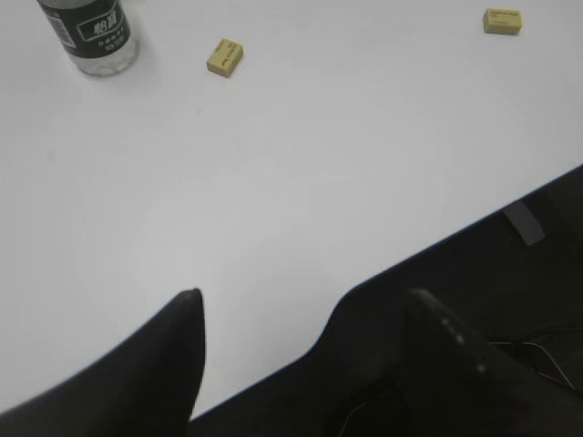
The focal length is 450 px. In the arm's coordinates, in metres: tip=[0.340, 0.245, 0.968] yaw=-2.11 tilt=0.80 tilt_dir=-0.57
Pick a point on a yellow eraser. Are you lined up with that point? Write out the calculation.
Yellow eraser: pixel (228, 54)
Where the gripper would land if lowered straight down: (285, 380)
Error right in the picture ≈ -0.055 m
Error up in the picture ≈ 0.271 m
Picture right, in the arm's axes = (cos(yaw), sin(yaw)) = (cos(-2.11), sin(-2.11)) = (-0.513, -0.858)
Picture up, in the arm's axes = (-sin(yaw), cos(yaw)) = (0.858, -0.513)
Move = error right × picture right + error up × picture up = -0.055 × (-0.513, -0.858) + 0.271 × (0.858, -0.513) = (0.261, -0.092) m
Target = tip + move = (0.340, 0.245) + (0.261, -0.092) = (0.601, 0.153) m
Distance to move = √(0.261² + (-0.092)²) = 0.277 m
Lined up (within 0.02 m)? 0.277 ≥ 0.02, so no
